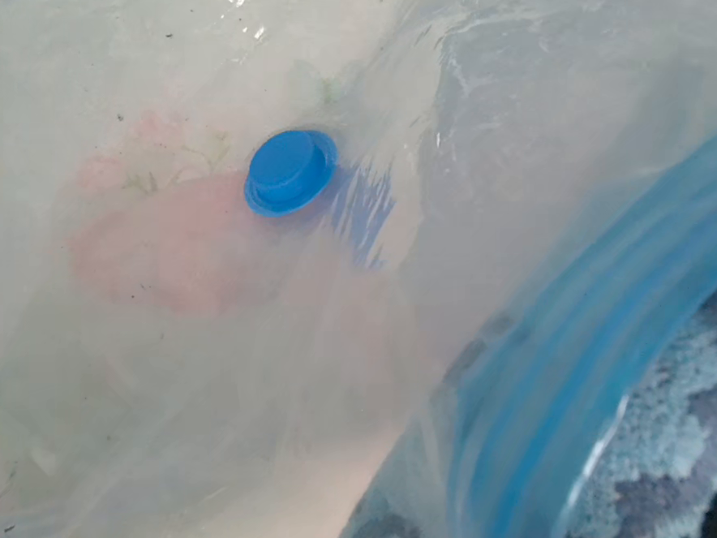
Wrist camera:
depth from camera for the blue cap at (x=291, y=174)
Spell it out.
Twelve inches.
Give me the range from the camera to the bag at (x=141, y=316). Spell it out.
Twelve inches.
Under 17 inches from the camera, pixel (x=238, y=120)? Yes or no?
Yes.
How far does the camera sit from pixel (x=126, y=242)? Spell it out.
Twelve inches.
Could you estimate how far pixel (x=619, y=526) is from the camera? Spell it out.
Three inches.
